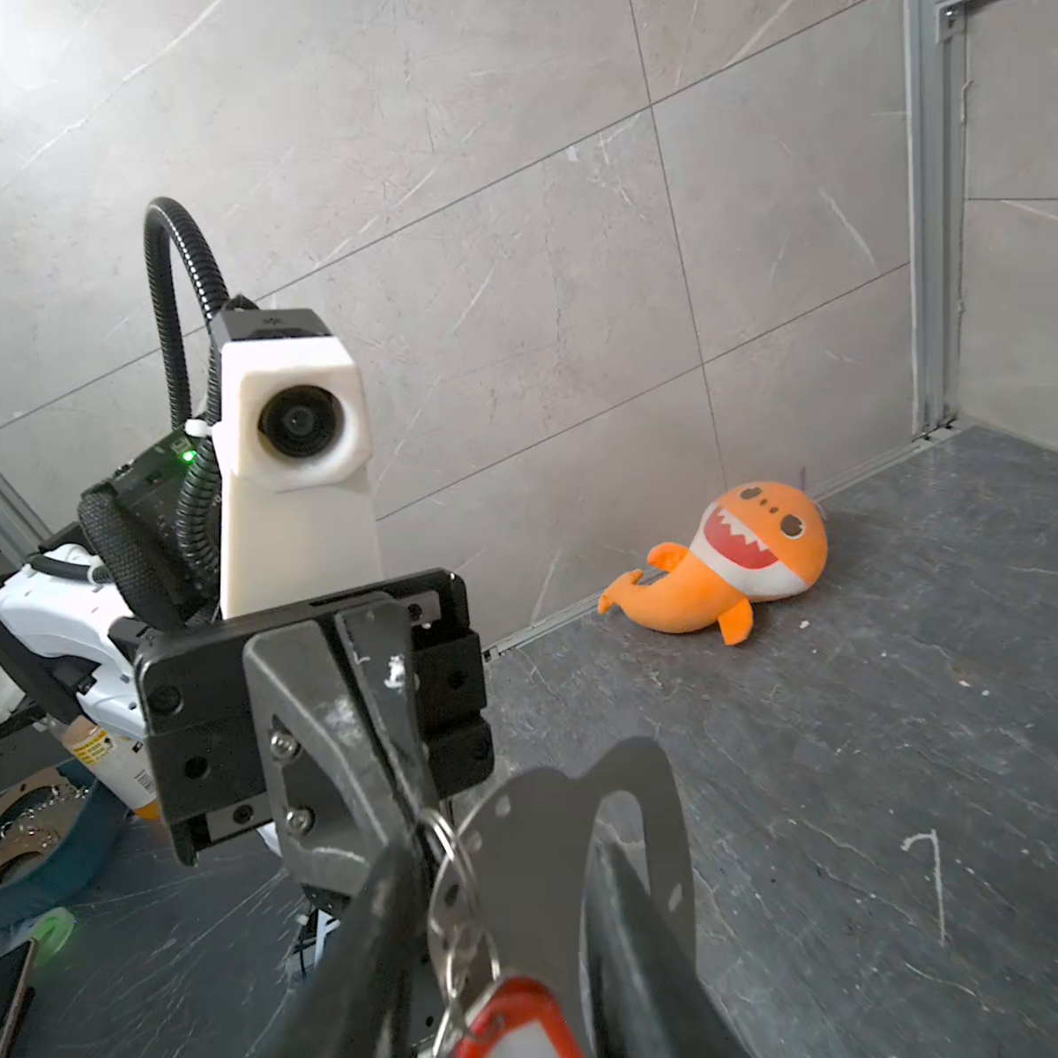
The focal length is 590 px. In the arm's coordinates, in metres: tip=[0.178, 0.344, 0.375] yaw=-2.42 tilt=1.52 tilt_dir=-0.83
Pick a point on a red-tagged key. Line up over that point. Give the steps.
Red-tagged key: pixel (523, 1023)
Going straight down, the gripper lands at: (555, 981)
Error right in the picture ≈ -0.007 m
Error up in the picture ≈ -0.005 m
Picture right, in the arm's axes = (cos(yaw), sin(yaw)) = (cos(-2.42), sin(-2.42)) = (-0.751, -0.661)
Picture up, in the arm's axes = (-sin(yaw), cos(yaw)) = (0.661, -0.751)
Move = error right * picture right + error up * picture up = -0.007 * (-0.751, -0.661) + (-0.005) * (0.661, -0.751) = (0.002, 0.008) m
New position = tip + move = (0.178, 0.344) + (0.002, 0.008) = (0.180, 0.352) m
Distance to move = sqrt(0.002^2 + 0.008^2) = 0.008 m
Lined up before the move (within 0.02 m)? 0.008 < 0.02, so yes
